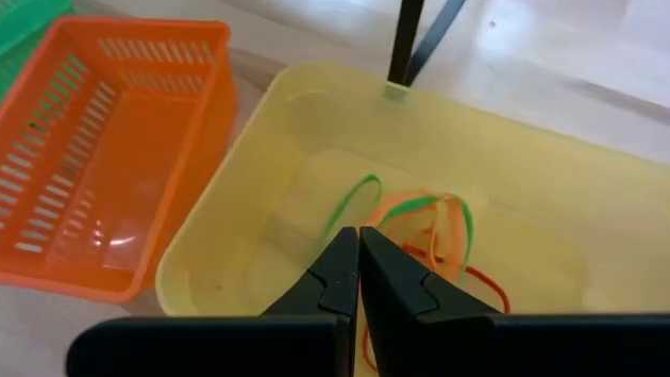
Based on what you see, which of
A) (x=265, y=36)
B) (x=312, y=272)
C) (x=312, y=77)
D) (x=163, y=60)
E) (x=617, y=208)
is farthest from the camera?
(x=265, y=36)

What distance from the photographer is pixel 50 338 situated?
0.190 m

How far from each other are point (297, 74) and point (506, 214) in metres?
0.138

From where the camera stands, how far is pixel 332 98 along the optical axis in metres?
0.179

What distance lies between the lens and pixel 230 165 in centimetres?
15.9

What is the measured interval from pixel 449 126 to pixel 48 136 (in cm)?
22.5

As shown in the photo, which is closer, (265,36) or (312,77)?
(312,77)

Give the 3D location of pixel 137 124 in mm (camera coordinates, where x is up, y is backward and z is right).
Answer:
(45, -239, -137)

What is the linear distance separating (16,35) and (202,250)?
7.19 inches

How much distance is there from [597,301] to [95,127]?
0.313 metres

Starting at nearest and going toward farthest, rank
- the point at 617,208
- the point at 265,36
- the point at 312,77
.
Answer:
the point at 312,77 < the point at 617,208 < the point at 265,36

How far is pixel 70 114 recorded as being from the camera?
0.698 ft

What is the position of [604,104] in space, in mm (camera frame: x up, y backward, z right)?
(53, -219, 171)

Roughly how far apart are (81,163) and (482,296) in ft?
0.831

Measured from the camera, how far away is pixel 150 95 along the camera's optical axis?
24.5cm

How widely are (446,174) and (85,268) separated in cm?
21.6

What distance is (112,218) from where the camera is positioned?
0.214 meters

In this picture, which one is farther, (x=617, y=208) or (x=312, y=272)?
(x=617, y=208)

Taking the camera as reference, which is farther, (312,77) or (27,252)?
(27,252)

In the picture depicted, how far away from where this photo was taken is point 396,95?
0.532ft

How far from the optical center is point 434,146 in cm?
18.3

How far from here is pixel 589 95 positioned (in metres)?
0.222

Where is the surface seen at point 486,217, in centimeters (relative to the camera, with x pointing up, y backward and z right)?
(-1.7, -19.6, 8.6)
